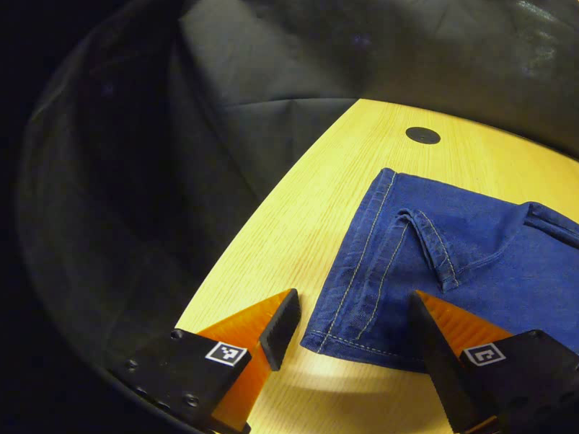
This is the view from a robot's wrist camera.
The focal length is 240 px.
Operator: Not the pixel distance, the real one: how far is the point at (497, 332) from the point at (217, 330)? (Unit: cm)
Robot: I get 13.3 cm.
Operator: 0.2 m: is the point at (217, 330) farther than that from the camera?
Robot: No.
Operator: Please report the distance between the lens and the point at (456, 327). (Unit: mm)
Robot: Roughly 75 mm from the viewpoint.
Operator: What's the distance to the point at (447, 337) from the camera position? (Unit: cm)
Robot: The depth is 7.1 cm.
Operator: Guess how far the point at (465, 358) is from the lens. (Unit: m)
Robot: The depth is 0.051 m.
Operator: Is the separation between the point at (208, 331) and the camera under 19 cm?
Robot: Yes.
